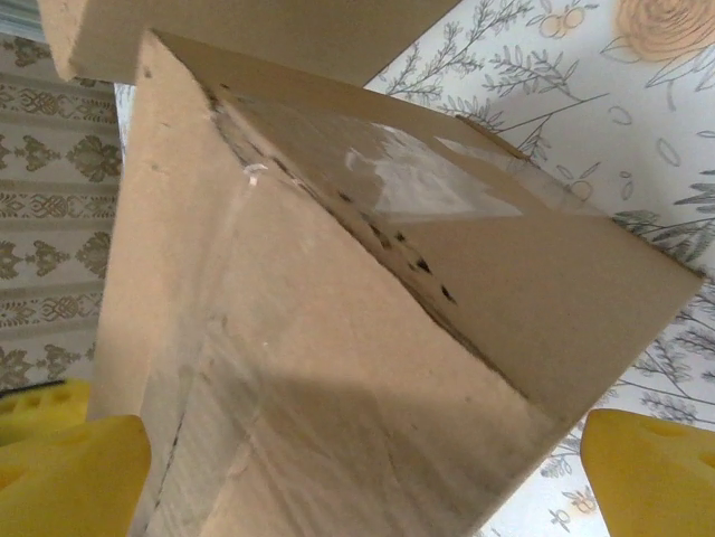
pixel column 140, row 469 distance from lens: 3.6 inches
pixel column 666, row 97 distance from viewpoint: 6.8 inches
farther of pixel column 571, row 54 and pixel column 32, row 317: pixel column 32, row 317
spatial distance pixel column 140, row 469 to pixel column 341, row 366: 2.1 inches
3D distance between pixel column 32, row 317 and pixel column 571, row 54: 26.7 inches
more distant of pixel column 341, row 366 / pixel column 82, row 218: pixel column 82, row 218
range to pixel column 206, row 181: 3.5 inches
